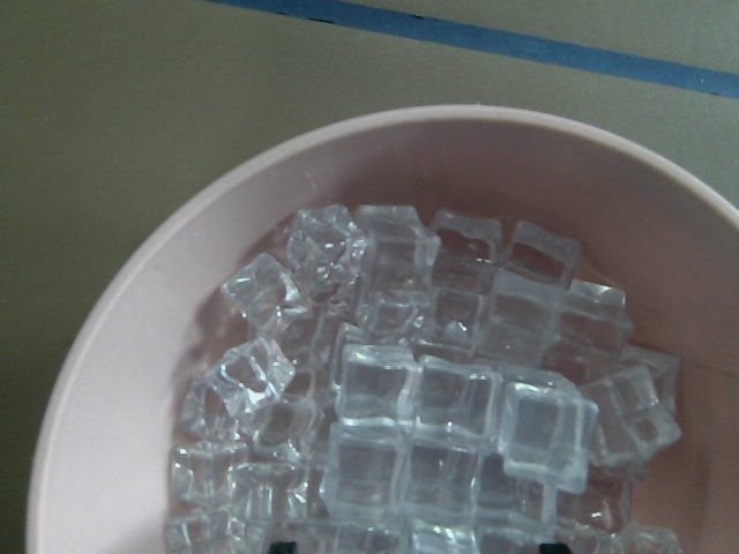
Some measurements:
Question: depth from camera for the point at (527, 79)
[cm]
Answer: Estimated at 22.3 centimeters.

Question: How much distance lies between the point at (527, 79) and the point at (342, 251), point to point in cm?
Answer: Roughly 11.8 centimeters.

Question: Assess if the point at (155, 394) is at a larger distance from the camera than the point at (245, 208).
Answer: Yes

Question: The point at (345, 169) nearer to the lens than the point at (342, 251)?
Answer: Yes

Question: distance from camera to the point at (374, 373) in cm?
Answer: It's about 16.6 centimeters away.

